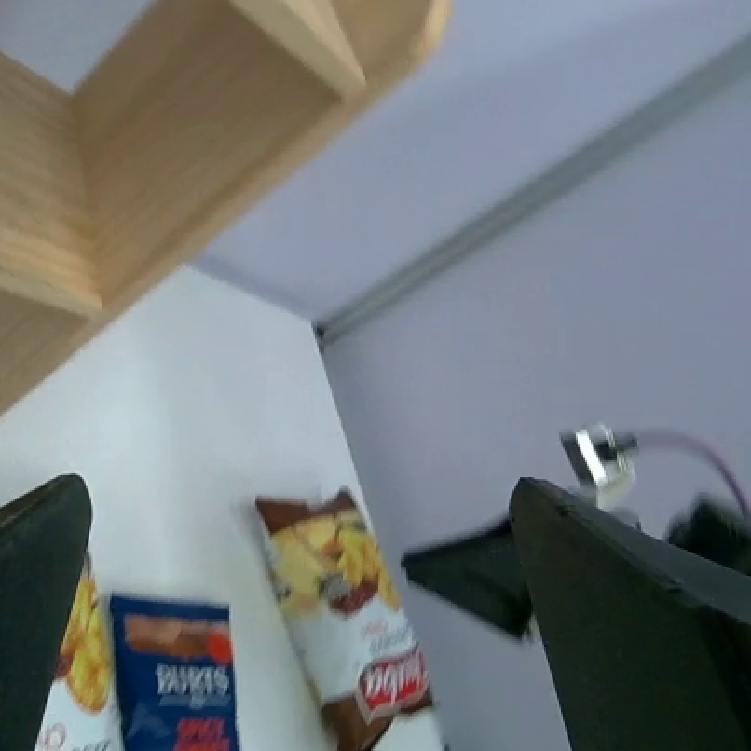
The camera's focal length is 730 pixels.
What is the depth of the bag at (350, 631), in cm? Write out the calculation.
Physical span ≈ 24.5 cm
Opposite edges: (299, 502), (388, 725)
Span in pixels = sqrt((388 - 299)^2 + (725 - 502)^2) = 240 px
Depth = focal length * physical span / span in pixels = 730 * 24.5 / 240 = 74.5 cm
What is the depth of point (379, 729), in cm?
72.9
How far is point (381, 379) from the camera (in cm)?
114.5
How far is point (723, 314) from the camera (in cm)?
85.6
